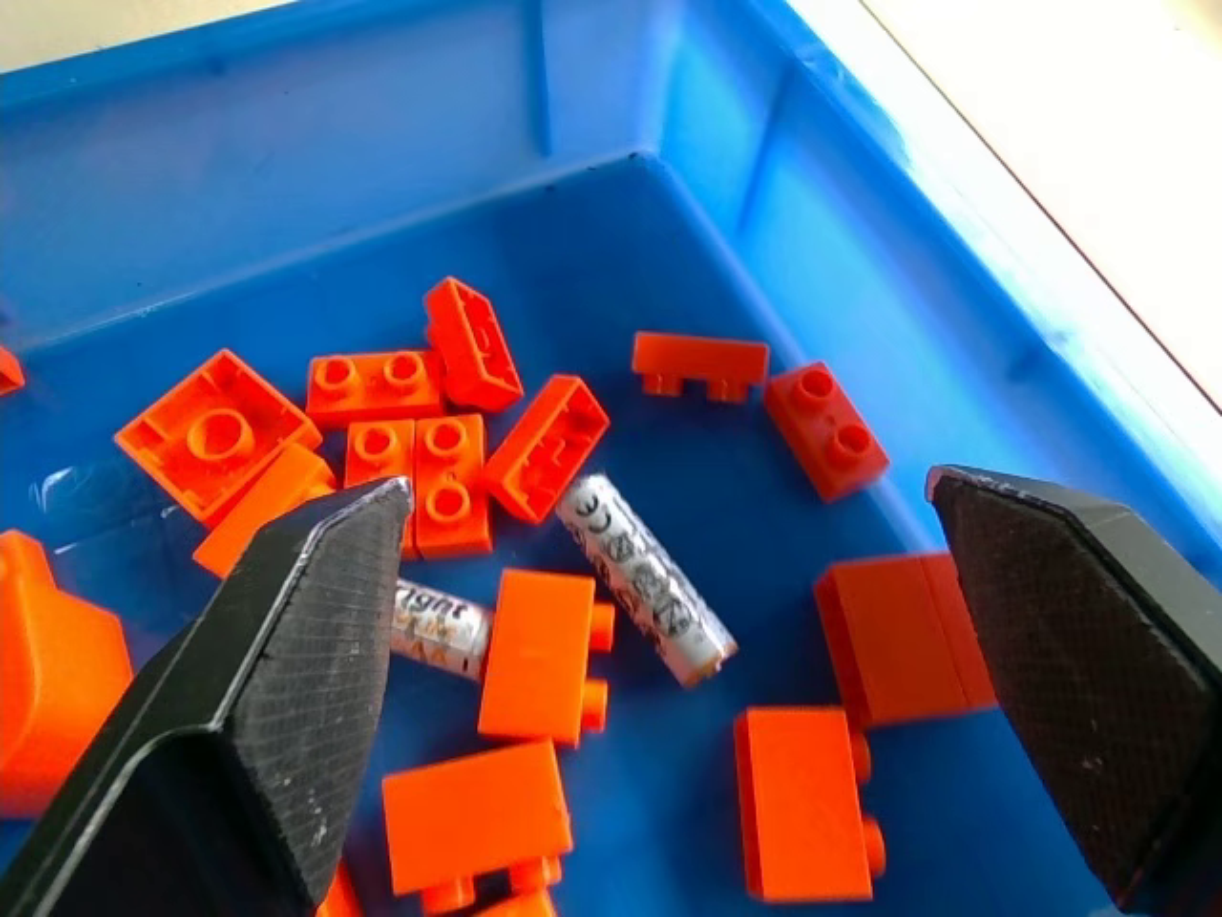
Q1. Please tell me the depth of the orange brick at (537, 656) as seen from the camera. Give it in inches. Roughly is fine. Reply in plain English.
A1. From where the picture was taken, the orange brick at (537, 656) is about 5 in away.

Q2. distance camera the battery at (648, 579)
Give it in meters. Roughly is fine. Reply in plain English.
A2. Along the camera's viewing axis, the battery at (648, 579) is 0.15 m out.

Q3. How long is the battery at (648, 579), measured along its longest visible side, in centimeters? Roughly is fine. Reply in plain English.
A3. Taking its longest dimension, the battery at (648, 579) measures about 5 cm.

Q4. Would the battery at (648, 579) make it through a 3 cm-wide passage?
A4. Yes.

